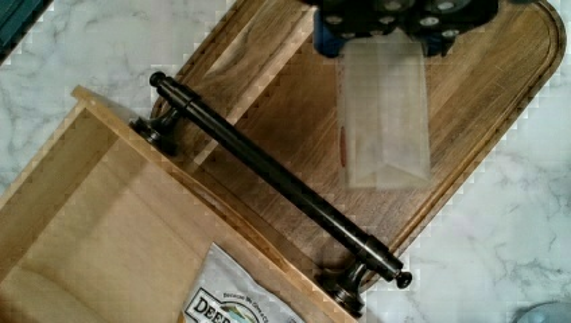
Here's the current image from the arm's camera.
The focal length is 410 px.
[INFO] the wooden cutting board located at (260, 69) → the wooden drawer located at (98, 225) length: 25.0 cm
